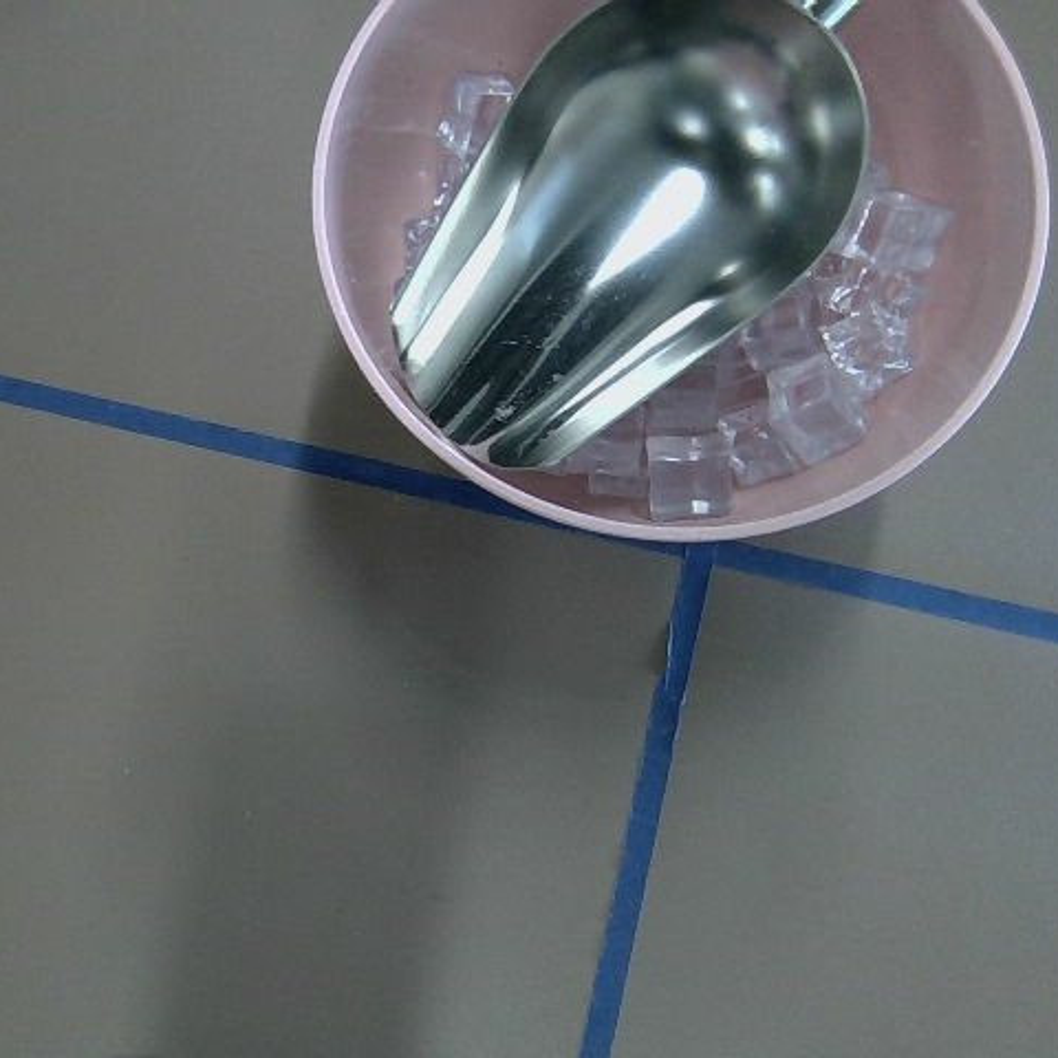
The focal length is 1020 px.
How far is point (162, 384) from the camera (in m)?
0.384
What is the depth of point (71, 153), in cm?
40.1
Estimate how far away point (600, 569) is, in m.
0.362
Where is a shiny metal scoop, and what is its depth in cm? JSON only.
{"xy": [671, 166], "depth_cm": 29.7}
